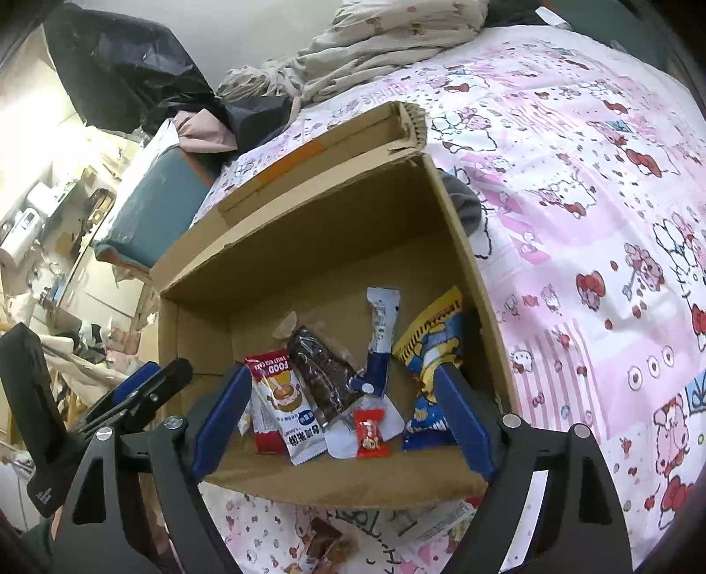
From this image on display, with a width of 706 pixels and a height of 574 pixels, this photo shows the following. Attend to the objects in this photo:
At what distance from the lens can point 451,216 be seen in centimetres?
12.5

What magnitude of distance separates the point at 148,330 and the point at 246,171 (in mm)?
1861

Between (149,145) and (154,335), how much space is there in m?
1.458

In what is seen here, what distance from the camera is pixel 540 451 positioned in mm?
55

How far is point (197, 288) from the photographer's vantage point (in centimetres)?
24.5

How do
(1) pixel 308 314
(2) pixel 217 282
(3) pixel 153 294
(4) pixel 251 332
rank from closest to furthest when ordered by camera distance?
(2) pixel 217 282, (1) pixel 308 314, (4) pixel 251 332, (3) pixel 153 294

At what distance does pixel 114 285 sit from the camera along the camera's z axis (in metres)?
1.941

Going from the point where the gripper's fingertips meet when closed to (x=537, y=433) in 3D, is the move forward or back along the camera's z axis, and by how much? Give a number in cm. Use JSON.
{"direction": "back", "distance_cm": 6.7}

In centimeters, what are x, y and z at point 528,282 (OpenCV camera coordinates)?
(15.4, -1.0, 18.7)

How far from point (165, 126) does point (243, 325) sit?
92.3 cm

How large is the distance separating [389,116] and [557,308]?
26.8cm

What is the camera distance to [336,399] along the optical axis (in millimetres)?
229

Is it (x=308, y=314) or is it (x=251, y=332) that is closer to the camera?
(x=308, y=314)

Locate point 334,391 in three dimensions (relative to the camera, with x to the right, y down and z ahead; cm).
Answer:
(-0.7, 8.7, 23.2)

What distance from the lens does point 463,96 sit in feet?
1.133

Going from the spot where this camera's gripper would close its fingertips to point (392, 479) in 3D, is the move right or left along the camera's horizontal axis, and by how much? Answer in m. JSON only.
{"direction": "right", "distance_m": 0.030}

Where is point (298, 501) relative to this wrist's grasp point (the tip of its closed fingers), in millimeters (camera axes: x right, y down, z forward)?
(-28, 90, 0)

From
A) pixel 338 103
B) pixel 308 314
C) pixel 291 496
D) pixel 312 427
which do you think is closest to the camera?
pixel 291 496

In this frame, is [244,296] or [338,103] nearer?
[244,296]

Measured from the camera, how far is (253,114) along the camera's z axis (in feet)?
2.289

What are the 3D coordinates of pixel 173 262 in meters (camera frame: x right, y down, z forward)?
(-0.199, -0.037, 0.276)

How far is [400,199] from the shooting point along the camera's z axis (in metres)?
0.176

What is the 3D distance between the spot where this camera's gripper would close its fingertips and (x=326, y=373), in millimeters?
117

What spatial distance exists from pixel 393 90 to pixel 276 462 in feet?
2.310

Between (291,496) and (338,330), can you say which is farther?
(338,330)

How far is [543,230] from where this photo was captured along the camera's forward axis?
0.193m

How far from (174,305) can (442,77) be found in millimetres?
633
